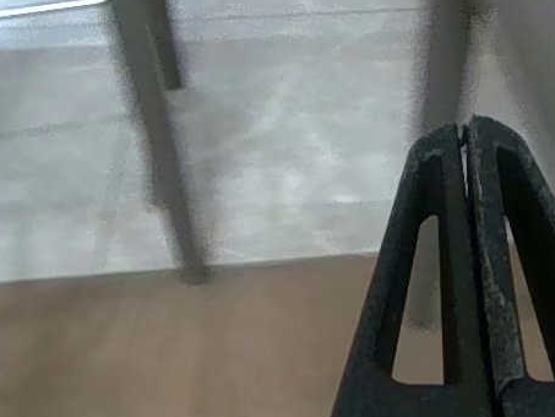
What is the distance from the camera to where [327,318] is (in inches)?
36.36

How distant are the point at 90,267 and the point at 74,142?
0.25 m

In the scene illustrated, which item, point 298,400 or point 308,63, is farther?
point 308,63

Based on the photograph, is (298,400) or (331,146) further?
(331,146)

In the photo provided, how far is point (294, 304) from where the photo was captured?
94.3cm

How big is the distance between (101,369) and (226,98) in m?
0.50

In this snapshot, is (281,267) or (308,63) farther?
(308,63)

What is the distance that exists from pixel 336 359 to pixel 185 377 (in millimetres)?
163

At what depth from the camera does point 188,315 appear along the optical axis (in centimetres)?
94.6

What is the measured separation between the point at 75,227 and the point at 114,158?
136mm

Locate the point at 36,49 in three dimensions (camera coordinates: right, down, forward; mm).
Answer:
(-393, -266, 1381)

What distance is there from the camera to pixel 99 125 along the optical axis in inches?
47.93

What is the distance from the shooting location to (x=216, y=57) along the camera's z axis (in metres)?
1.33

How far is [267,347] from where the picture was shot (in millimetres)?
904

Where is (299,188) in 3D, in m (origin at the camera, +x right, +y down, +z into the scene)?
(0.033, -0.028, 1.087)

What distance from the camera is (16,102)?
50.02 inches

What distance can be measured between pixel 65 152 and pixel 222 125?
221mm

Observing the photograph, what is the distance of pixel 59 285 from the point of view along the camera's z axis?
99.7cm

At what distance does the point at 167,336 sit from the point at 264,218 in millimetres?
206

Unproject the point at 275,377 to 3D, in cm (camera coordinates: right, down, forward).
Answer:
(0.1, 18.1, 87.6)

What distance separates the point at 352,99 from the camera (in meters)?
1.22
